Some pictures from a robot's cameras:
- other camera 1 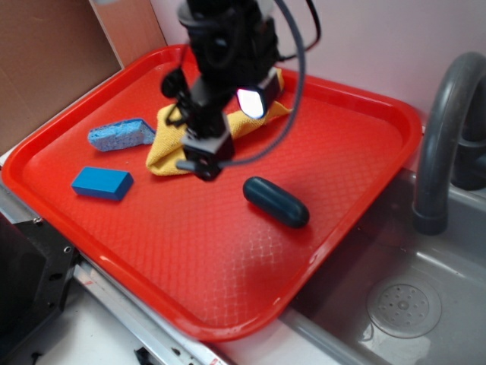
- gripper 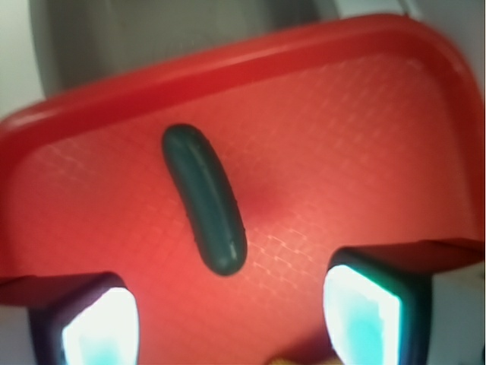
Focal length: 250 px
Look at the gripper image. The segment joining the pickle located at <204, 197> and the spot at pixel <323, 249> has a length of 6.5 cm.
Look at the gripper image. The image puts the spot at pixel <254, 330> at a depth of 12.2 cm.
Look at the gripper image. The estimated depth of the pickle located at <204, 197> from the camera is 11.0 cm.
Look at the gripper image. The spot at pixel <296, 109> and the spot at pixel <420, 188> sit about 7.6 cm from each other.
